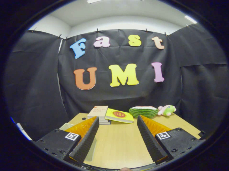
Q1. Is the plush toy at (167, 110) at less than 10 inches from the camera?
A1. no

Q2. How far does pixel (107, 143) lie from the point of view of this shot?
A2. around 0.378 metres

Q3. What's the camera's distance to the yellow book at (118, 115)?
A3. around 0.664 metres

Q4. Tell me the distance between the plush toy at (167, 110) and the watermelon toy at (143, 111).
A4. around 0.241 metres

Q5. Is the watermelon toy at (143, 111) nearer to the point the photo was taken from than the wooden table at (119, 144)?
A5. no

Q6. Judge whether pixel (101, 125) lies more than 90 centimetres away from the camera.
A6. no

